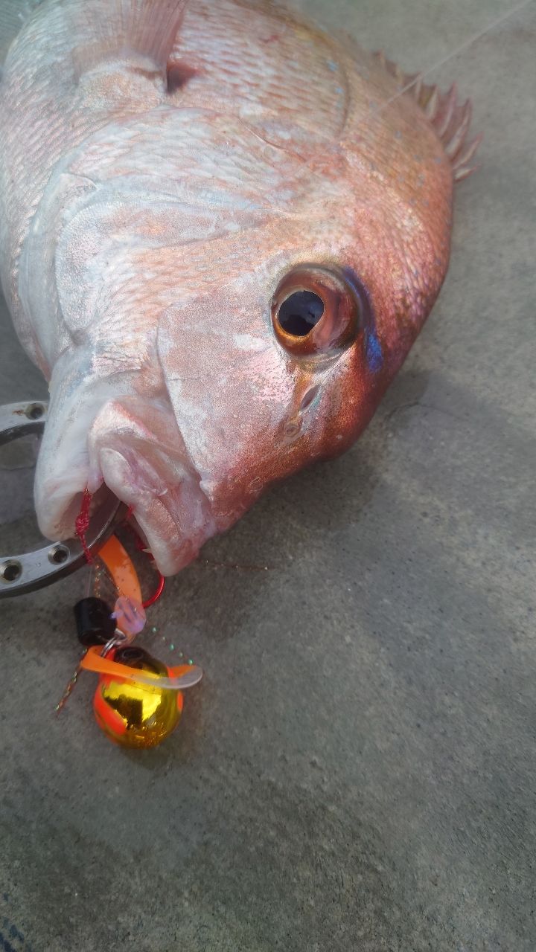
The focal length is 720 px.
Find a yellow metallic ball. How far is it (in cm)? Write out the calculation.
Pixel: (136, 703)
Edges: (126, 648), (144, 747)
Size in the image = sqrt((144 - 126)^2 + (747 - 648)^2) = 101 px
Actual size: about 2.8 cm
Depth = focal length * actual size / size in the image = 720 * 2.8 / 101 = 20.0 cm
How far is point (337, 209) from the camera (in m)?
0.22
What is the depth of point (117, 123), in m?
0.23
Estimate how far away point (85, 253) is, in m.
0.21
